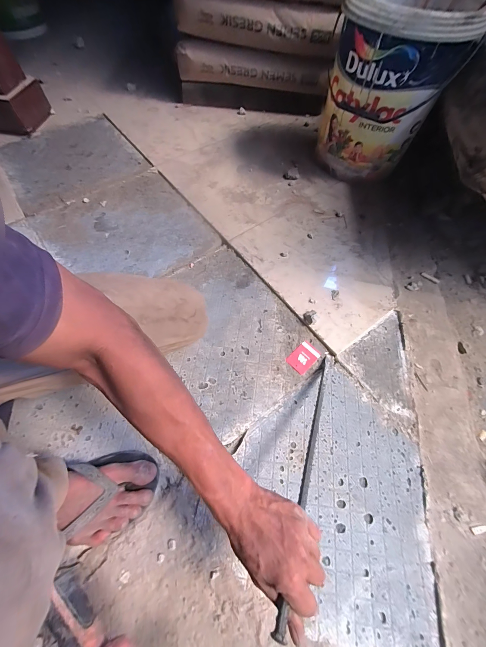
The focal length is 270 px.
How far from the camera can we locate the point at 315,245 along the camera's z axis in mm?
701

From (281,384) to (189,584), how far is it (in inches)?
13.11

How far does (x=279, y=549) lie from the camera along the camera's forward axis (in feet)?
1.00

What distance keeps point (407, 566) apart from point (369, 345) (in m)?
0.36

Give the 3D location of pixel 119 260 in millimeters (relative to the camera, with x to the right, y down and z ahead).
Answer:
(-314, -163, 676)

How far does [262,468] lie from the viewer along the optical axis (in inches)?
19.12

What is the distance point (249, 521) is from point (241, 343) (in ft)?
1.06

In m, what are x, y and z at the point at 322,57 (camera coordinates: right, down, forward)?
(0.247, -0.836, 0.810)

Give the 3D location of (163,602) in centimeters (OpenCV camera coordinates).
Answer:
(-11.5, 39.9, 40.7)

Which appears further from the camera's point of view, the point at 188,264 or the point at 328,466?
the point at 188,264

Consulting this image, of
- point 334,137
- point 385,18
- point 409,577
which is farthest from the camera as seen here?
point 334,137

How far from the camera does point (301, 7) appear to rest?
0.74 meters

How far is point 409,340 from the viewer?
60.0cm

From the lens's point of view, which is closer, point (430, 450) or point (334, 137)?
point (430, 450)

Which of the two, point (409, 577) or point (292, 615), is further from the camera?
point (409, 577)

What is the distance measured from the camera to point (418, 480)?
0.48m

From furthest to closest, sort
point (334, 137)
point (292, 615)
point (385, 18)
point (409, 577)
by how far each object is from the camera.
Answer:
point (334, 137)
point (385, 18)
point (409, 577)
point (292, 615)

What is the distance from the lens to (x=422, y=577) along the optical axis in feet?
1.40

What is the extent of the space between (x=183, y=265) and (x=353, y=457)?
0.55m

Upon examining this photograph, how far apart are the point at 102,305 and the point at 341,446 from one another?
18.30 inches

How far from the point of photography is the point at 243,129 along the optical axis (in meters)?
0.92

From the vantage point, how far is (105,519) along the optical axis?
1.380 ft

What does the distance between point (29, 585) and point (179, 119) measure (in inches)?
48.04
